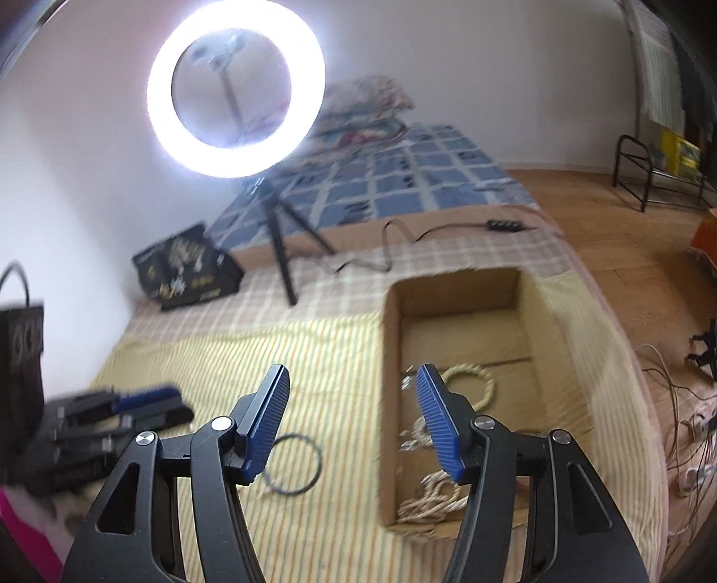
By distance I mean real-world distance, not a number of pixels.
[request] how far away is the spot at (176, 473) from the spot at (196, 149)
Use a full sentence.
[reply] A straight line from the spot at (196, 149) to the spot at (176, 473) would be 40.3 centimetres long.
[request] Compare the depth of the spot at (468, 87) and the spot at (176, 473); which is closer to the camera? Use a full sentence.
[reply] Looking at the spot at (468, 87) and the spot at (176, 473), the camera sits closer to the spot at (176, 473).
[request] How far is the spot at (326, 506) from where the picture was taken? Use a full sentence.
[reply] The spot at (326, 506) has a depth from the camera of 20.8 centimetres.
[request] Depth of the spot at (348, 499) from the viewer? Use a full sentence.
[reply] The image puts the spot at (348, 499) at a depth of 21.0 centimetres.
[request] dist the spot at (468, 87) to the spot at (468, 436)? Use a full sentence.
[reply] Measured in 3D, the distance from the spot at (468, 87) to the spot at (468, 436) is 162.5 centimetres.
[request] How far from the camera would you say the spot at (520, 106) is? Use a full sentence.
[reply] The camera is separated from the spot at (520, 106) by 105.1 centimetres.
[request] Taking depth into account, what's the distance between the spot at (348, 499) and the spot at (520, 106)? Use a full sentence.
[reply] As the crow flies, the spot at (348, 499) to the spot at (520, 106) is 178.9 centimetres.
